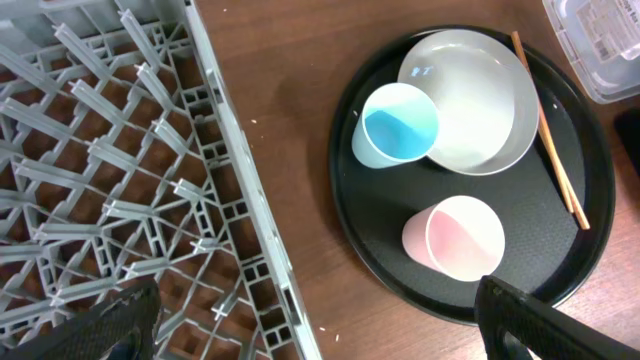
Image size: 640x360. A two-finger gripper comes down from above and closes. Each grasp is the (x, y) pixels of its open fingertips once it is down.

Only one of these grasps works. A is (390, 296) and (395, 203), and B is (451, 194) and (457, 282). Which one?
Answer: B

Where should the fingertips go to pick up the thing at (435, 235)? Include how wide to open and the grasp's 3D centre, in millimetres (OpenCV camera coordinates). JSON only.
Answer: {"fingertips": [[436, 194], [442, 282]], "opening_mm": 90, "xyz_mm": [123, 59, 335]}

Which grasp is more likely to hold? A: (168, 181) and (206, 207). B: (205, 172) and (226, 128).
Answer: A

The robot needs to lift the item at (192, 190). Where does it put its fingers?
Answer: [[178, 214], [199, 167]]

